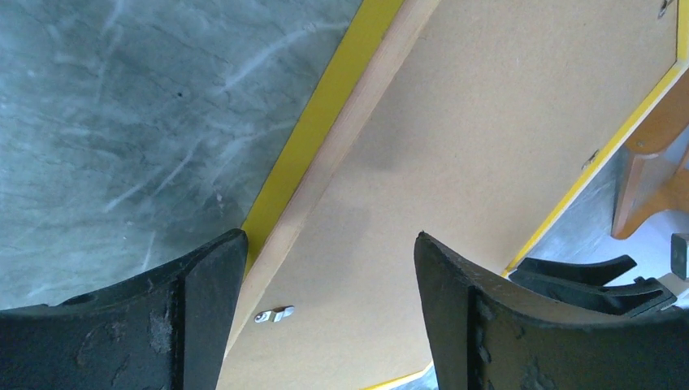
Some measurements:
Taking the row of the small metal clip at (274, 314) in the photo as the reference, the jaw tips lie above it.
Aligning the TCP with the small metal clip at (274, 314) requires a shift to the left.
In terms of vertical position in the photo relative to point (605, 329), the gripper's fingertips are further up.
